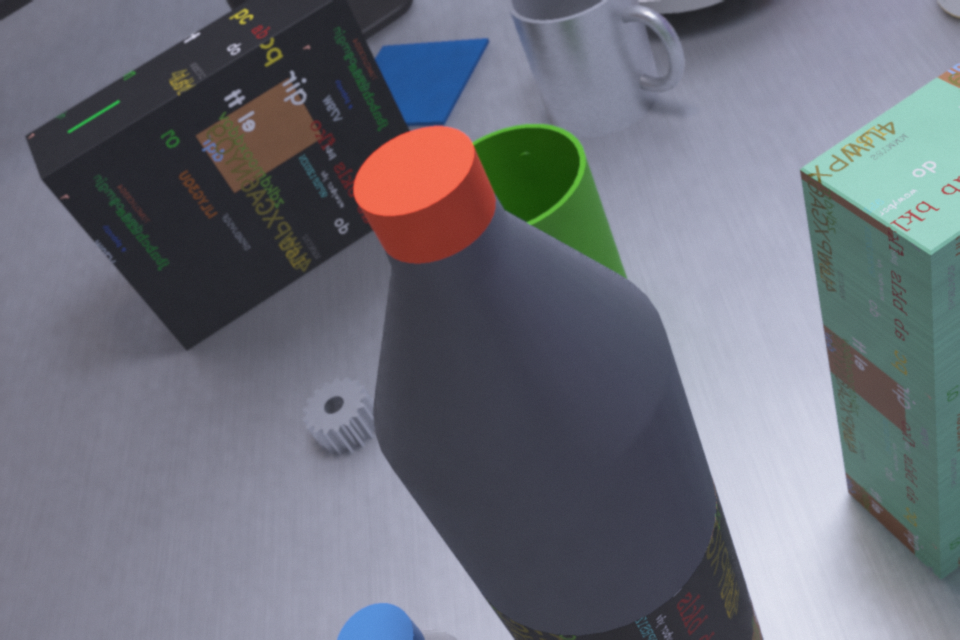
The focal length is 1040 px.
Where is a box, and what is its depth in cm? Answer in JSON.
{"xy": [226, 159], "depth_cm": 65.6}
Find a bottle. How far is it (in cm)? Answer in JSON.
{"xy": [541, 416], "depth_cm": 25.8}
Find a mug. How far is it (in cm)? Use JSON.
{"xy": [595, 61], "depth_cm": 68.0}
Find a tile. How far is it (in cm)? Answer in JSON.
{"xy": [429, 76], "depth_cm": 84.1}
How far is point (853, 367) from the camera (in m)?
0.400
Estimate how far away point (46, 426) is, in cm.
72.0
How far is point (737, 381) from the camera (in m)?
0.553
